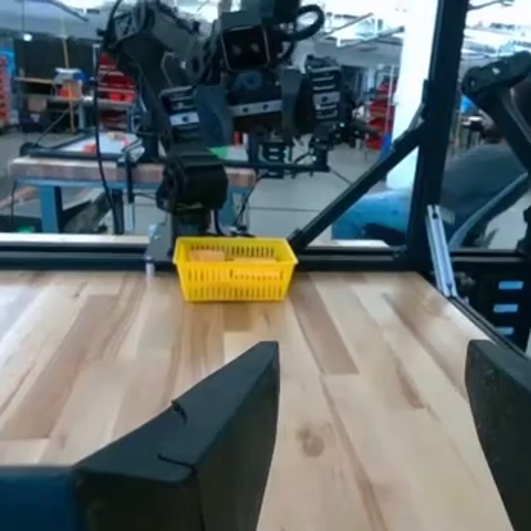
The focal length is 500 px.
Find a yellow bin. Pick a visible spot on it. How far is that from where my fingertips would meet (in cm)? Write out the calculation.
Where the fingertips would meet: pixel (382, 366), depth ≈ 11.0 cm
Yellow bin: pixel (234, 268), depth ≈ 62.2 cm
Forward = object depth - fingertip depth = 62.2 - 11.0 = 51.2 cm
Right of the fingertips ≈ -13.7 cm
Down from the fingertips ≈ -3.4 cm
Straight-line distance = √(forward² + right² + down²) = √(51.2² + (-13.7)² + (-3.4)²) = 53.1 cm
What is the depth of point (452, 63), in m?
0.70
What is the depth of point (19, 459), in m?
0.35
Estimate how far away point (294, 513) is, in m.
0.33
